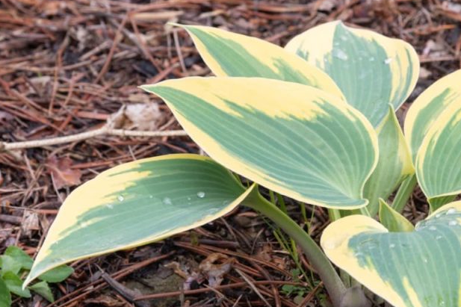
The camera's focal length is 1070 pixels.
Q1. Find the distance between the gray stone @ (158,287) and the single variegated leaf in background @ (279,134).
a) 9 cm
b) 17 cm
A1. b

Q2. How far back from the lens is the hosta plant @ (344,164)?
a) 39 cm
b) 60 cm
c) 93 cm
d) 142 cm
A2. b

